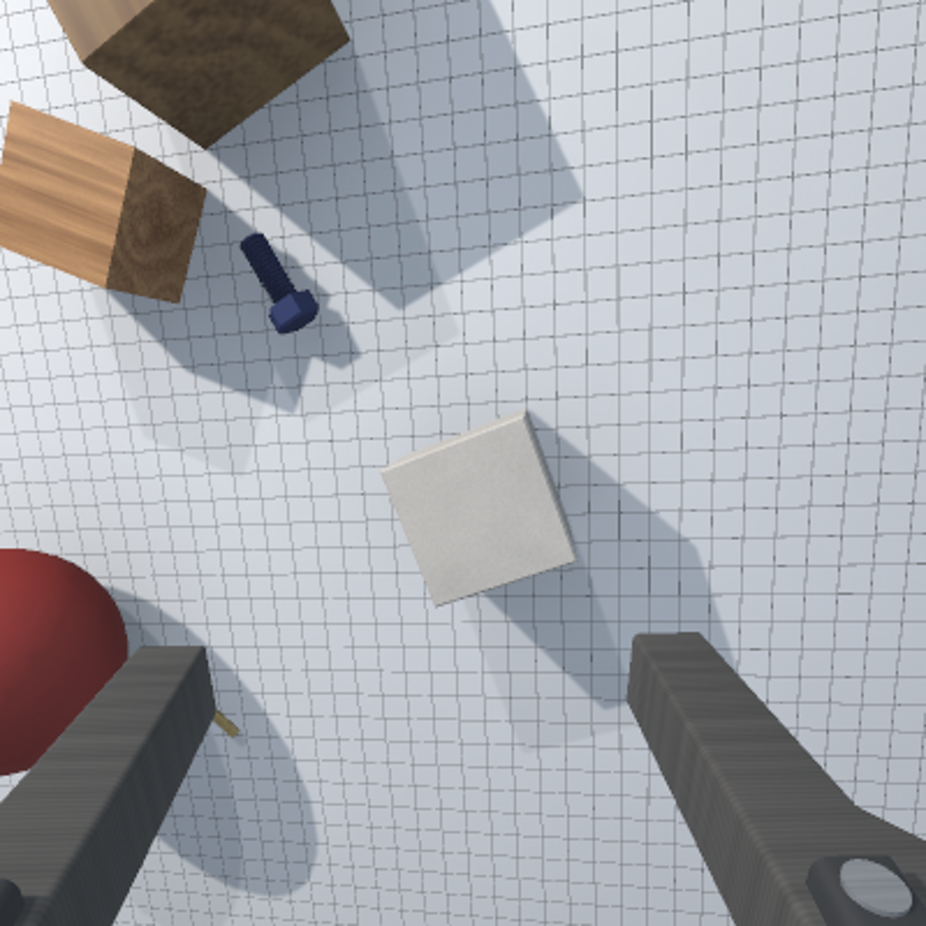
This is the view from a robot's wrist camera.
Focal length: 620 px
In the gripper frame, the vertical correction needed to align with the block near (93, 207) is 7.1 cm up.
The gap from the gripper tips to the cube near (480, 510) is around 6.4 cm.
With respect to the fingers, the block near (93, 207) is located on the left.
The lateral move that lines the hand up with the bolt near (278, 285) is 4.0 cm left.
